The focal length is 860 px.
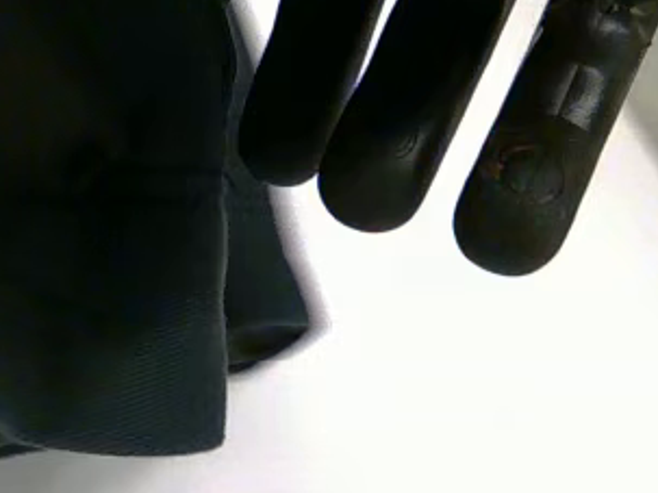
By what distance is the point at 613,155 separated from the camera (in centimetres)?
60.0

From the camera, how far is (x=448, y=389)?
338 mm

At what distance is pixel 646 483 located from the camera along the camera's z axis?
421mm

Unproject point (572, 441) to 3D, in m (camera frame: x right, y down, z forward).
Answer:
(0.107, 0.087, 0.389)

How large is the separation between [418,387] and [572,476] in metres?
0.099

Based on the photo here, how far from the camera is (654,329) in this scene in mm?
515

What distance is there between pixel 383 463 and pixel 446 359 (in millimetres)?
65

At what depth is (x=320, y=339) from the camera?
29.7 centimetres

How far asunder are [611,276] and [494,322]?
0.147 meters

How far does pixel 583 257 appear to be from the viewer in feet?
1.586

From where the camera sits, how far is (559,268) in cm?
45.5

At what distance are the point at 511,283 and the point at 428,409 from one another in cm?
10.7

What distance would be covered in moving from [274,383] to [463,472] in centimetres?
9.3

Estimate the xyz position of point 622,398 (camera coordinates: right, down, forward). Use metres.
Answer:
(0.146, 0.076, 0.443)

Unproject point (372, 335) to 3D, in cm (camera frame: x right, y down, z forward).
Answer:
(1.5, 3.3, 31.9)

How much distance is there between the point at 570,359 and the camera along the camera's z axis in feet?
1.381

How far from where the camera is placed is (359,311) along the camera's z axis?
319 mm
